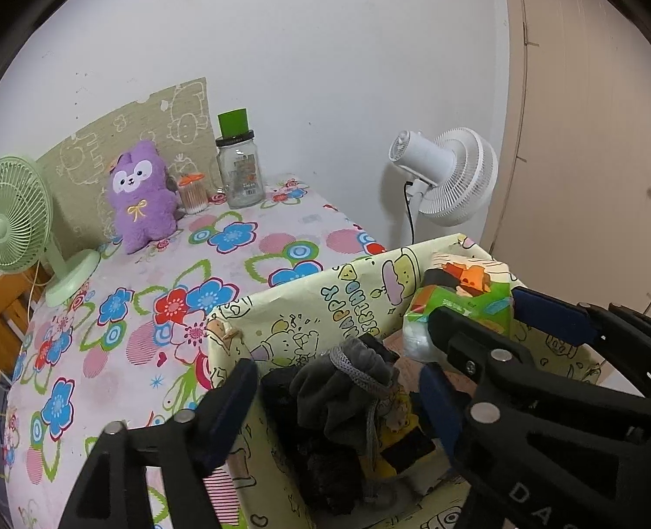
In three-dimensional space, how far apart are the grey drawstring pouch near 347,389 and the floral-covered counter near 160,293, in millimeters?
Best guess: 311mm.

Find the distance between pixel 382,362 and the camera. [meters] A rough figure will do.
Somewhere near 0.13m.

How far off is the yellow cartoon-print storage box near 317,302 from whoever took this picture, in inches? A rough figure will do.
7in from the camera.

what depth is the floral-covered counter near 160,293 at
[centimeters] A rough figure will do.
The camera is 32cm from the floral-covered counter near 160,293.

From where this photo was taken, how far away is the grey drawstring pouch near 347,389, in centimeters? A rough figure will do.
Maybe 13cm.

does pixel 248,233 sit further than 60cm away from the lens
no

